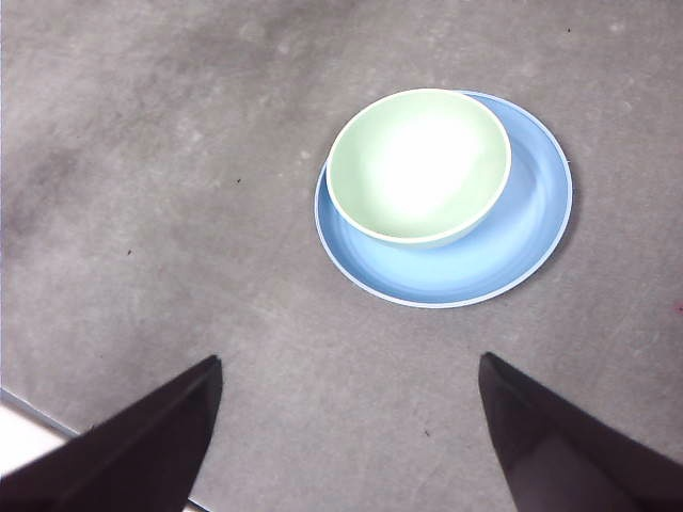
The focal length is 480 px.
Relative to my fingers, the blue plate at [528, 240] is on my right.
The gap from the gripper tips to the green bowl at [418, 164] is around 32.4 cm.
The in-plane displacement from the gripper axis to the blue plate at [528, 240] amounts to 13.6 cm right and 5.1 cm down.
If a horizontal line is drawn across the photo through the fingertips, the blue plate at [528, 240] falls above it.
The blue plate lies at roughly 36.8 cm from the camera.
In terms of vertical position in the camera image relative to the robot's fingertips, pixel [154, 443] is further down.
